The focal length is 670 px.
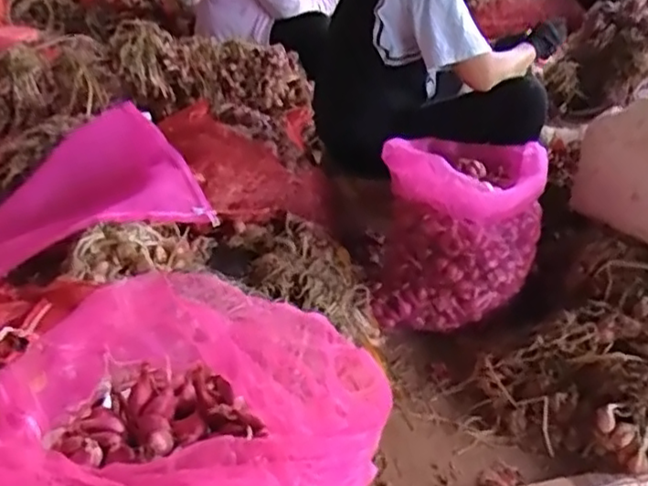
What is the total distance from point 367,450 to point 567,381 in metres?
0.86

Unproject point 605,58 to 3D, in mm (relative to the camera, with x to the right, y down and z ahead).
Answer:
(753, -495, 1774)

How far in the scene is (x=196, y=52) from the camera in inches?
82.19

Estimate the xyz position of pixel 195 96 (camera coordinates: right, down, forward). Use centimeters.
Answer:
(-41.2, -46.9, 213.3)

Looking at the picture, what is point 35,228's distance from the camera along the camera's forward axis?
51.60 inches

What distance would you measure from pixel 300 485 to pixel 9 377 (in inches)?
10.92

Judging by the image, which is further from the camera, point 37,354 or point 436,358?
point 436,358

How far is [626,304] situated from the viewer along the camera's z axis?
122.5 cm

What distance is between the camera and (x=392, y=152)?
1.33 meters

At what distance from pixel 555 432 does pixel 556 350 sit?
0.16 metres

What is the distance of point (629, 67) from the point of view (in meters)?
1.71

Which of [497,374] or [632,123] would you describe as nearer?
[497,374]

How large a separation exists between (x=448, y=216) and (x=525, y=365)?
1.026ft

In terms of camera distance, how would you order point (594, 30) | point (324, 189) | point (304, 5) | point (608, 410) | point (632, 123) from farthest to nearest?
1. point (304, 5)
2. point (594, 30)
3. point (324, 189)
4. point (632, 123)
5. point (608, 410)

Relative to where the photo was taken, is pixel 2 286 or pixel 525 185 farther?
pixel 525 185

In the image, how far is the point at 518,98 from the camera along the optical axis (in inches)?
59.87

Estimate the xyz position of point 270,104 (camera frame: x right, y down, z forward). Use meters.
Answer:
(-0.177, -0.462, 2.223)

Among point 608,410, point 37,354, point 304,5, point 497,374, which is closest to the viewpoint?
point 37,354

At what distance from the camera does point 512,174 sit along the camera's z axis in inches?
55.19

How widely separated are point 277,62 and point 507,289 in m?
1.30

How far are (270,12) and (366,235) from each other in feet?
3.92

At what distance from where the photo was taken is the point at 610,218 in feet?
4.52

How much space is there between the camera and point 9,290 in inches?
44.23
